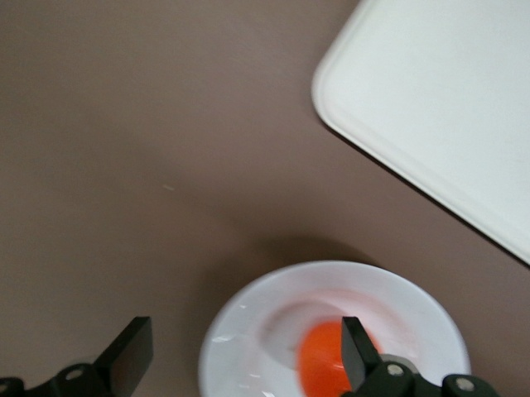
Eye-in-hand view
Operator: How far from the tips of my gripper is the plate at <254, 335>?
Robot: I estimate 0.14 m.
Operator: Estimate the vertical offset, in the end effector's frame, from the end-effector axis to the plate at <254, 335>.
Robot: Go 0.07 m down.
